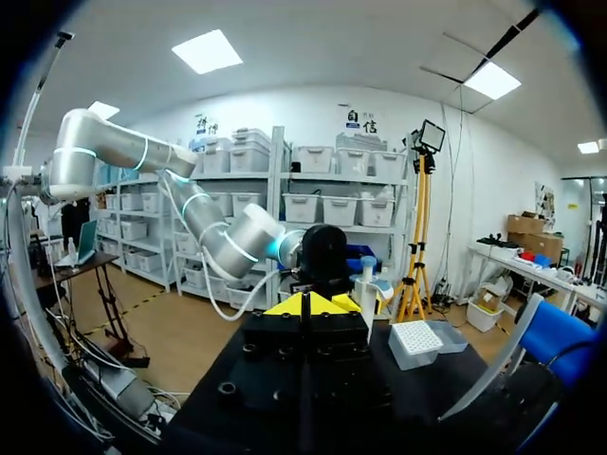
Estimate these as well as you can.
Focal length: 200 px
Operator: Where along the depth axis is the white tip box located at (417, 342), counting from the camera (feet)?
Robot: ~1.2 feet
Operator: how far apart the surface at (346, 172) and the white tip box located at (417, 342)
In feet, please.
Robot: ~4.8 feet
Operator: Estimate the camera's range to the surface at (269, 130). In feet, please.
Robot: ~7.1 feet
